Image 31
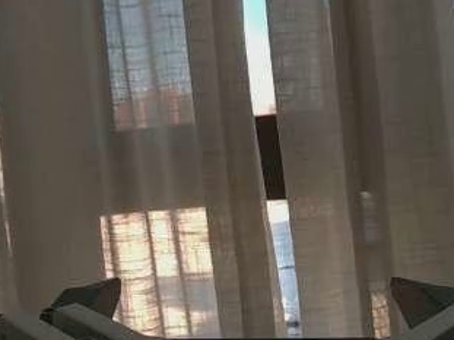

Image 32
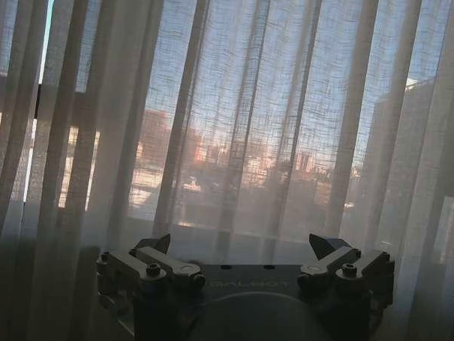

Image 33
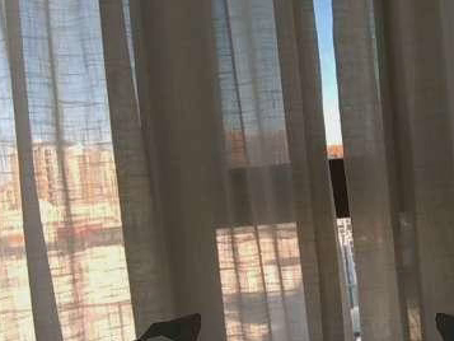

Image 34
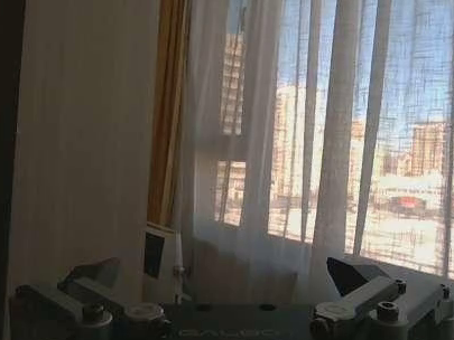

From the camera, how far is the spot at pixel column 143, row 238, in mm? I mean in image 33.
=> Roughly 973 mm from the viewpoint.
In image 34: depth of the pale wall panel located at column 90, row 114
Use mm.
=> It's roughly 1154 mm from the lens.
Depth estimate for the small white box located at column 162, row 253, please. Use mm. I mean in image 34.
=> I'd estimate 1664 mm.
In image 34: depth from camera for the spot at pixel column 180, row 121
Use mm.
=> The camera is 2458 mm from the spot at pixel column 180, row 121.
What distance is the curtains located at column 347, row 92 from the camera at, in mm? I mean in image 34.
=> 1532 mm.
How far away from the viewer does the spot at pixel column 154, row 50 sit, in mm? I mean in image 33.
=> Approximately 994 mm.
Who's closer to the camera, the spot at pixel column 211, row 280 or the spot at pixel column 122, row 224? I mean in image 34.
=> the spot at pixel column 122, row 224
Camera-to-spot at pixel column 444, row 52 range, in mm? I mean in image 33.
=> The camera is 948 mm from the spot at pixel column 444, row 52.
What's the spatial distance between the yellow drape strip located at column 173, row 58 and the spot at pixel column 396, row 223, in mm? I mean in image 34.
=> They're about 1485 mm apart.
